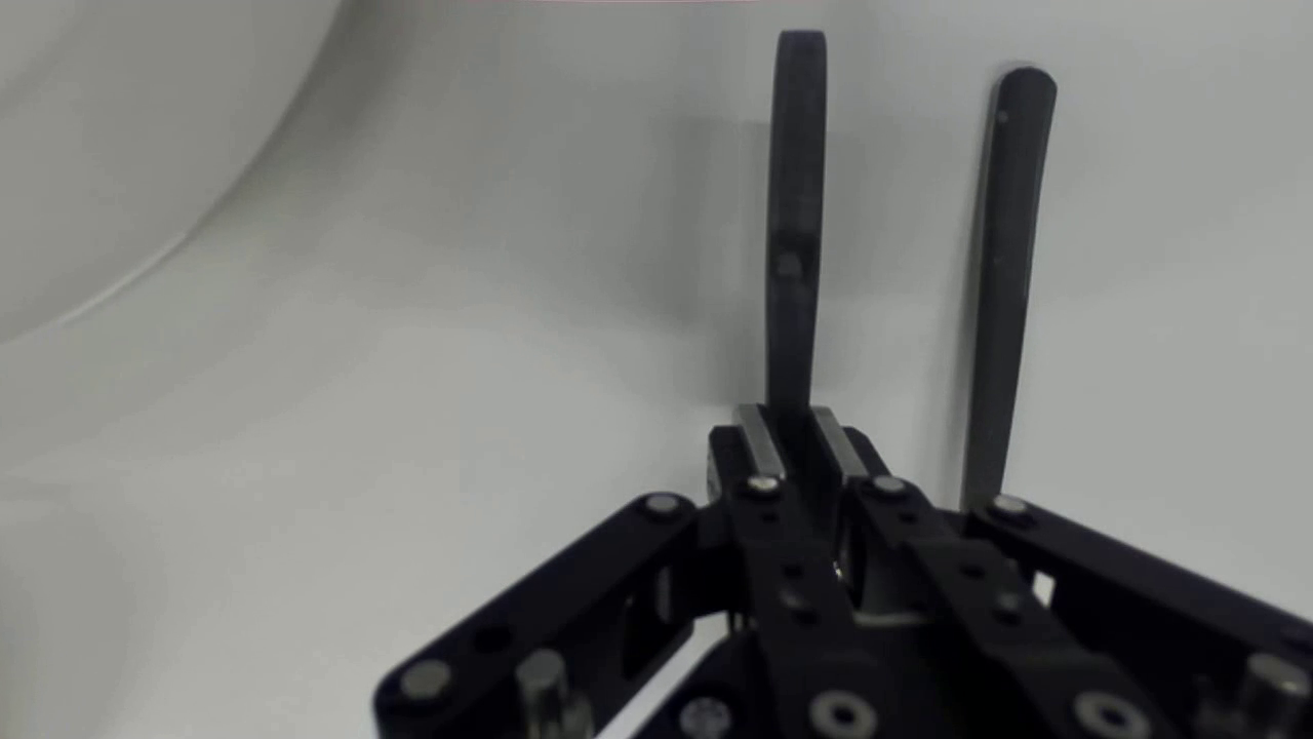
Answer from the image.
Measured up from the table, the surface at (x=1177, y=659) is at nine centimetres.
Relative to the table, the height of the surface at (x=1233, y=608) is nine centimetres.
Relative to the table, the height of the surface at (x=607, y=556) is seven centimetres.
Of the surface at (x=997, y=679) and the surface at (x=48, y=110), the surface at (x=48, y=110) is lower.
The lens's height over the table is seventeen centimetres.
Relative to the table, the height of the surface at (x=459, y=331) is zero centimetres.
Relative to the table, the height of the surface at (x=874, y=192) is zero centimetres.
